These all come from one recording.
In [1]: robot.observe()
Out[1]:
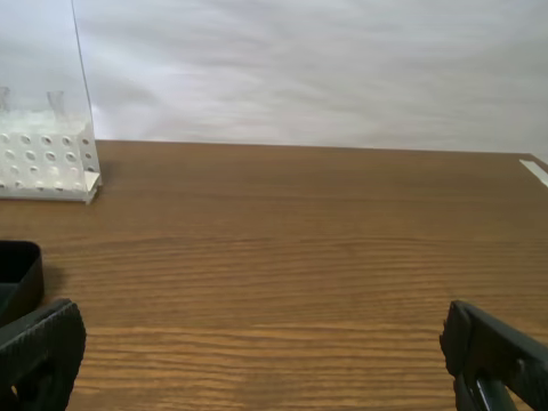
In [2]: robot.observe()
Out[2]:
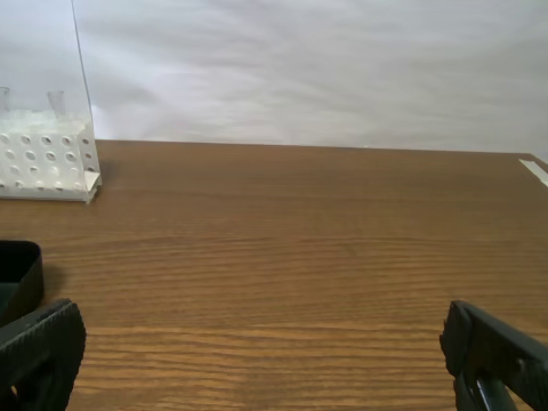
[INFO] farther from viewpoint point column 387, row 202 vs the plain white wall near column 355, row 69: The plain white wall near column 355, row 69
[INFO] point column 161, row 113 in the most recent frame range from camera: 59.1 centimeters
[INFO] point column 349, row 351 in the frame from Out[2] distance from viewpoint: 29.9 centimeters
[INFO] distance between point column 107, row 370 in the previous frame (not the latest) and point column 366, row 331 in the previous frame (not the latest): 20.7 centimeters
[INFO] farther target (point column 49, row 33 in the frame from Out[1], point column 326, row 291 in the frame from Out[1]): Point column 49, row 33 in the frame from Out[1]
